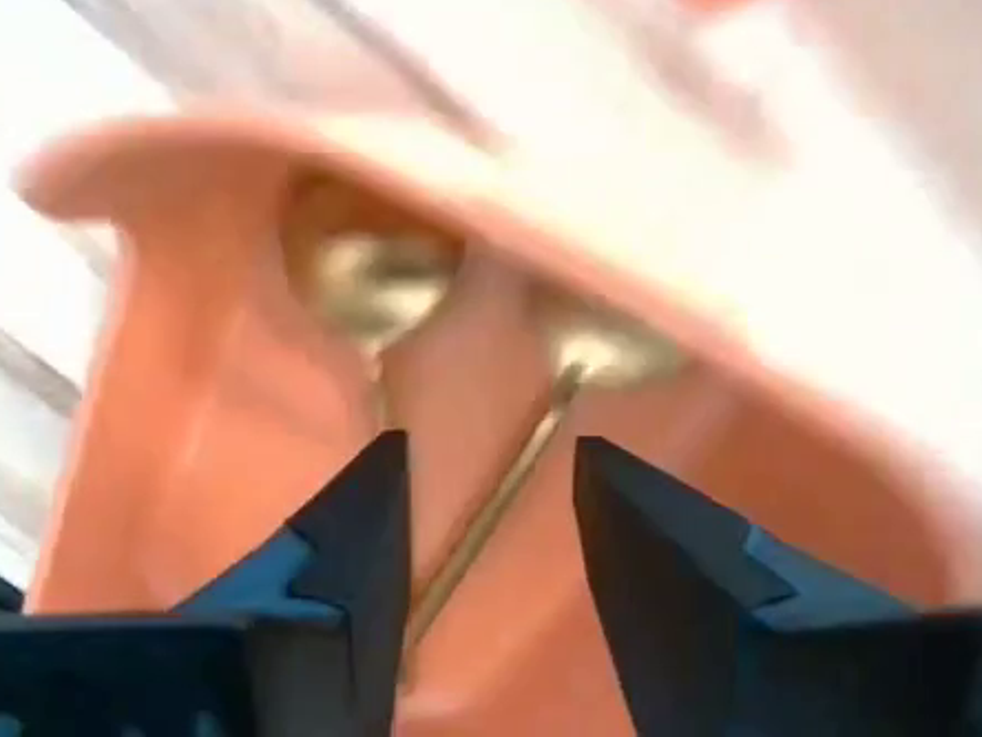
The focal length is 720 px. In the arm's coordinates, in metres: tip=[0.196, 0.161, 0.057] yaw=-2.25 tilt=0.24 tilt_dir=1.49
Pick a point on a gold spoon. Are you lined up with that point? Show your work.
Gold spoon: at (609, 353)
Going straight down, the gripper lands at: (545, 285)
Error right in the picture ≈ 0.016 m
Error up in the picture ≈ -0.017 m
Picture right, in the arm's axes = (cos(yaw), sin(yaw)) = (cos(-2.25), sin(-2.25)) = (-0.628, -0.778)
Picture up, in the arm's axes = (-sin(yaw), cos(yaw)) = (0.778, -0.628)
Move = error right × picture right + error up × picture up = 0.016 × (-0.628, -0.778) + (-0.017) × (0.778, -0.628) = (-0.023, -0.002) m
Target = tip + move = (0.196, 0.161) + (-0.023, -0.002) = (0.173, 0.159) m
Distance to move = √((-0.023)² + (-0.002)²) = 0.023 m
Lined up (within 0.02 m)? 0.023 ≥ 0.02, so no
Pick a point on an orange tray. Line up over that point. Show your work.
Orange tray: at (224, 419)
Going straight down, the gripper lands at: (545, 285)
Error right in the picture ≈ -0.085 m
Error up in the picture ≈ -0.046 m
Picture right, in the arm's axes = (cos(yaw), sin(yaw)) = (cos(-2.25), sin(-2.25)) = (-0.628, -0.778)
Picture up, in the arm's axes = (-sin(yaw), cos(yaw)) = (0.778, -0.628)
Move = error right × picture right + error up × picture up = -0.085 × (-0.628, -0.778) + (-0.046) × (0.778, -0.628) = (0.018, 0.095) m
Target = tip + move = (0.196, 0.161) + (0.018, 0.095) = (0.214, 0.256) m
Distance to move = √(0.018² + 0.095²) = 0.097 m
Lined up before the move (within 0.02 m)? 0.097 ≥ 0.02, so no
